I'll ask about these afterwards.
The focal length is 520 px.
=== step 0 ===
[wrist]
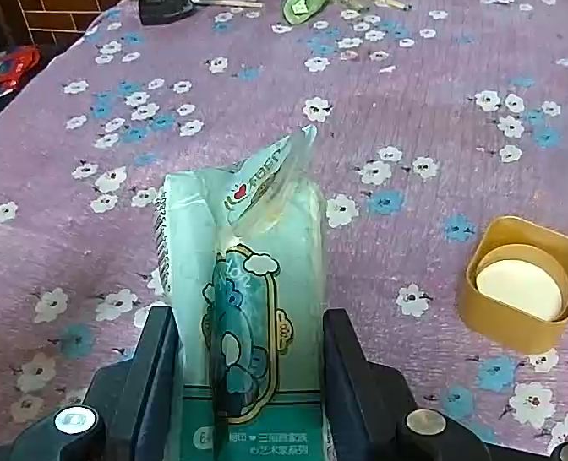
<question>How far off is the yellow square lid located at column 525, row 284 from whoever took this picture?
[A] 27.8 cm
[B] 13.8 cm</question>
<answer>A</answer>
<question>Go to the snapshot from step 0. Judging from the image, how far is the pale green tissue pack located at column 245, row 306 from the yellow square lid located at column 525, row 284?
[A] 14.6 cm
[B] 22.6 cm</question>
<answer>B</answer>
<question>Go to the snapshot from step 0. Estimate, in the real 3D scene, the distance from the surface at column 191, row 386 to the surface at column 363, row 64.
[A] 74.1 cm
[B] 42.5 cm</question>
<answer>B</answer>
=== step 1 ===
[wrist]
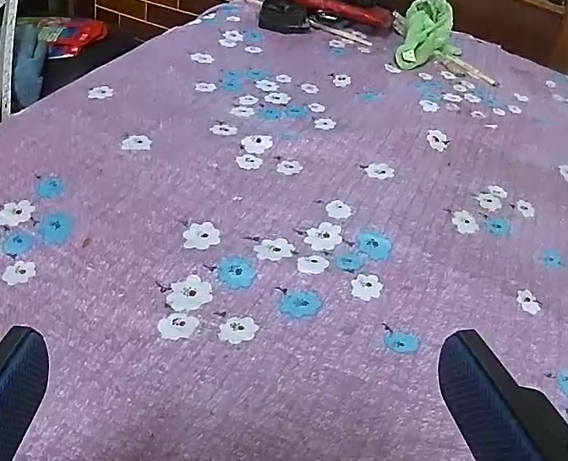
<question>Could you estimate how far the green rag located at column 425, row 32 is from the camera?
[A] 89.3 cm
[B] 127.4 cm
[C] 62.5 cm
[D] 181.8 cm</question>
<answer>C</answer>
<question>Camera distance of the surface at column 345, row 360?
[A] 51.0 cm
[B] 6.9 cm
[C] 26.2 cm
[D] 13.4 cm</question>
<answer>C</answer>
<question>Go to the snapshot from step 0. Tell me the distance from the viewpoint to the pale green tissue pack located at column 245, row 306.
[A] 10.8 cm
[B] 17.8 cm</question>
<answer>A</answer>
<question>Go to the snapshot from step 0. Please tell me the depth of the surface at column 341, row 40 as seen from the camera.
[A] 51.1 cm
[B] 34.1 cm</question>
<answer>A</answer>
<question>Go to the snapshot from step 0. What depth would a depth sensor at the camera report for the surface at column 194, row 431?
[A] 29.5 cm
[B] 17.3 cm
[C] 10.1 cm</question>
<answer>C</answer>
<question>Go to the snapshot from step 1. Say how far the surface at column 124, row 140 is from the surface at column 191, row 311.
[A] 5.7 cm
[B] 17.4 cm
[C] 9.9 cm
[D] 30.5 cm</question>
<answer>B</answer>
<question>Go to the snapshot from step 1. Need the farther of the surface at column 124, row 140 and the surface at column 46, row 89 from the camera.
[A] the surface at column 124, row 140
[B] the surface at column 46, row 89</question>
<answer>B</answer>
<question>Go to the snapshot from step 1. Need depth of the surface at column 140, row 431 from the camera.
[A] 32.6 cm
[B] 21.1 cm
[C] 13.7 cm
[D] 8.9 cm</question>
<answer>B</answer>
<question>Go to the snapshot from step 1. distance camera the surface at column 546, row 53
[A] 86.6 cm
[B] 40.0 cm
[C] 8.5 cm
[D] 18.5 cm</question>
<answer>A</answer>
